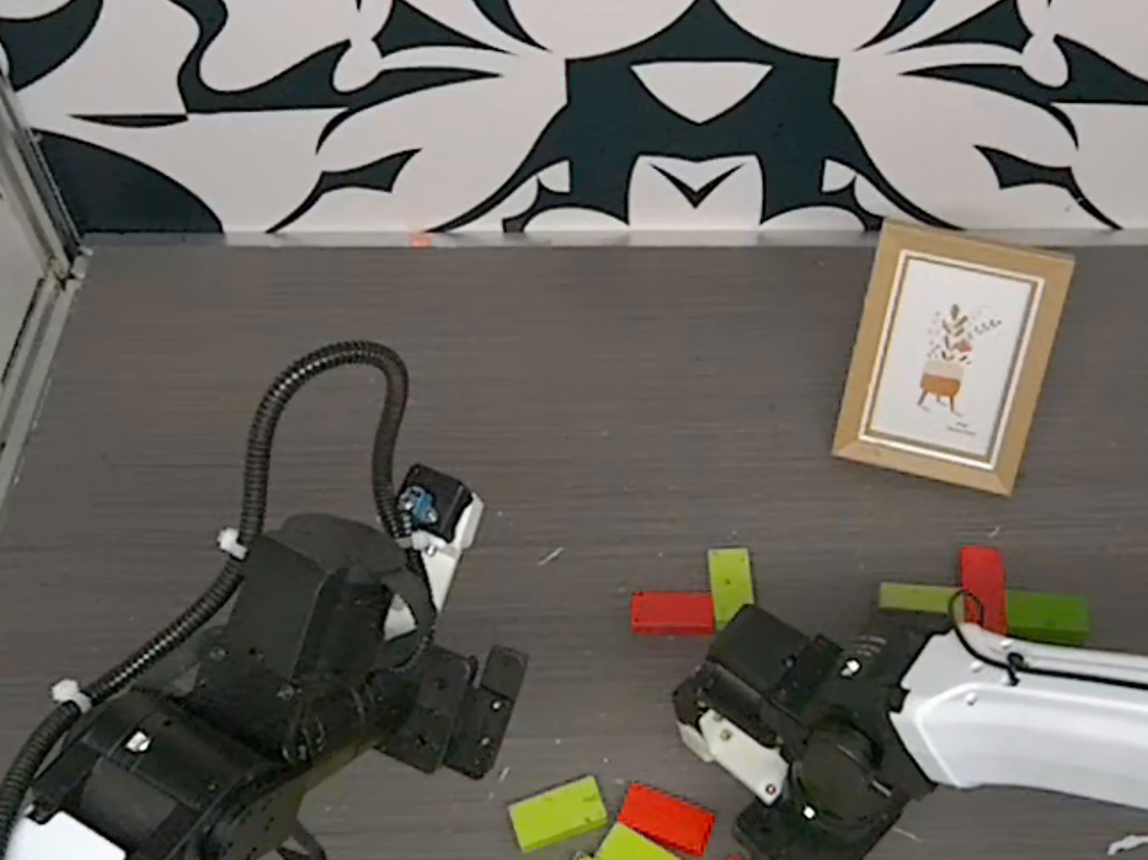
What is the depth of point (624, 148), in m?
1.187
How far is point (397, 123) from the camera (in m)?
1.174
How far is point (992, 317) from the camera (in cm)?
101.8
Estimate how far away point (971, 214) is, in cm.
125.1
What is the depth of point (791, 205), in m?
1.244
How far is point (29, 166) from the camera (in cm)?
117.5
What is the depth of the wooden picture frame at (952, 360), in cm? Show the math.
Edges: (926, 477), (978, 242)
Actual size ≈ 18.8 cm
Size in pixels = sqrt((978 - 926)^2 + (477 - 242)^2) = 241 px
Focal length ≈ 1350 px
Distance = focal length * actual size / size in pixels = 1350 * 18.8 / 241 = 105.3 cm
